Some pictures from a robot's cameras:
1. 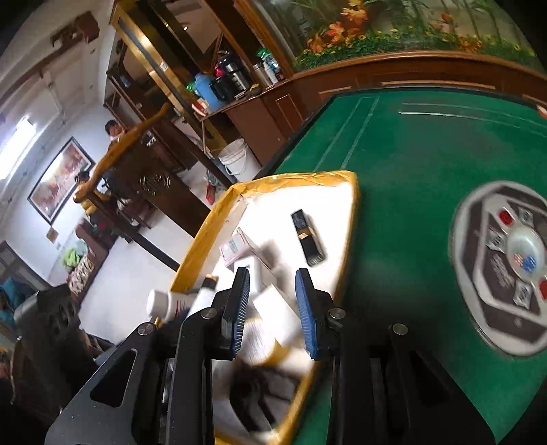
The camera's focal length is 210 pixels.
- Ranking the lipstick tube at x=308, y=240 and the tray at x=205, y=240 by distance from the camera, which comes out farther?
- the tray
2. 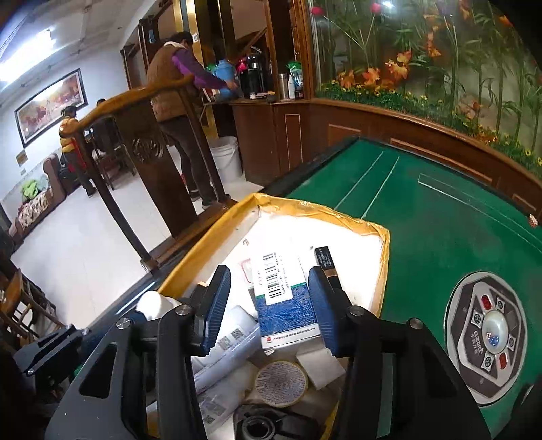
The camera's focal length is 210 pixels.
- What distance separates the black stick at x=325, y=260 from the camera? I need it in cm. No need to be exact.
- 22 cm
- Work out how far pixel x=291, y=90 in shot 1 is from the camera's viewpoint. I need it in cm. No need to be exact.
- 115 cm
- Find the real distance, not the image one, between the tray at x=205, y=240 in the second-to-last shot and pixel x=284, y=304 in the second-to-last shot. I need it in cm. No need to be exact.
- 16 cm
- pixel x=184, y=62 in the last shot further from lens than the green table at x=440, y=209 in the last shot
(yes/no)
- yes
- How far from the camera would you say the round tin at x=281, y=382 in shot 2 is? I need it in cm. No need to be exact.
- 12 cm
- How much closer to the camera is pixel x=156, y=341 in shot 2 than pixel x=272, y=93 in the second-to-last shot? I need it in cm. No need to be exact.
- 112 cm
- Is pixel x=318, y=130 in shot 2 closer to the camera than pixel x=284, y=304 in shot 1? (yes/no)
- no
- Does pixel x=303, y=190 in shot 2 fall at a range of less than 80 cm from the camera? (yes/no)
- yes
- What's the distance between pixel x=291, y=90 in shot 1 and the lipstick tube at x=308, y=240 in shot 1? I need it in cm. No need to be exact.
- 128 cm
